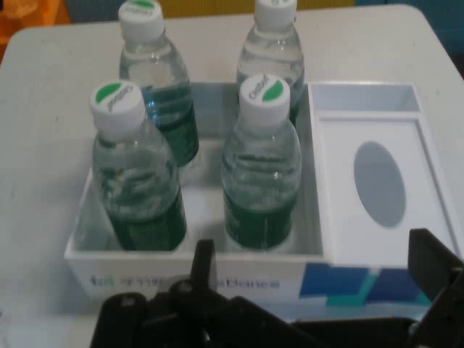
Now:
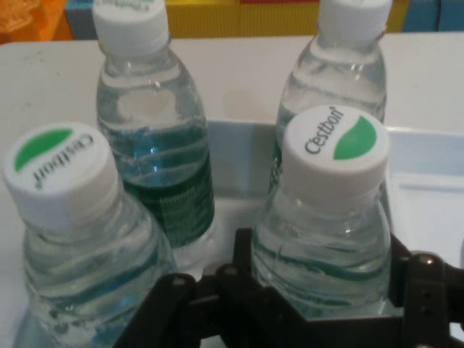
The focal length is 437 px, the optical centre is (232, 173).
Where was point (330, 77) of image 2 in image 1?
[265, 49]
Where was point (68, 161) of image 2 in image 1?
[122, 98]
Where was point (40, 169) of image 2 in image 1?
[109, 102]
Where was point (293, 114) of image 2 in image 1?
[245, 76]
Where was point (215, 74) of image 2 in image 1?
[195, 47]
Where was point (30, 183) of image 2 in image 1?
[105, 108]
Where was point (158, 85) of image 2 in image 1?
[158, 58]
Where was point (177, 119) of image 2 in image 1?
[171, 81]
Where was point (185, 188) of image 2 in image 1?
[178, 126]
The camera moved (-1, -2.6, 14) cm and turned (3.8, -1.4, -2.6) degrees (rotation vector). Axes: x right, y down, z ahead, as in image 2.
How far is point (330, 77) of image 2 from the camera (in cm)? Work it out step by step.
Same point in image 1: (265, 49)
Lens distortion: small
Corrected for the turn = (265, 49) rotated by (-3.8, 1.4, 2.6) degrees = (280, 81)
Shift in x = 280 − 330 = -50 px
Pixels from centre = 280 − 232 = 48 px
Depth = (focal length × move right − pixels from centre × move ahead) ÷ shift = (437 × (-1) − 48 × 14) ÷ (-50) = (-437 − 672) ÷ (-50) = -1109 ÷ (-50) = 22.2 cm
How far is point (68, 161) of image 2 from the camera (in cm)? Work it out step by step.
Same point in image 1: (122, 98)
Lens distortion: small
Corrected for the turn = (122, 98) rotated by (-3.8, 1.4, 2.6) degrees = (137, 123)
Shift in x = 137 − 68 = 69 px
Pixels from centre = 137 − 232 = -95 px
Depth = (focal length × move right − pixels from centre × move ahead) ÷ shift = (437 × (-1) − (-95) × 14) ÷ 69 = (-437 − (-1330)) ÷ 69 = 893 ÷ 69 = 12.9 cm
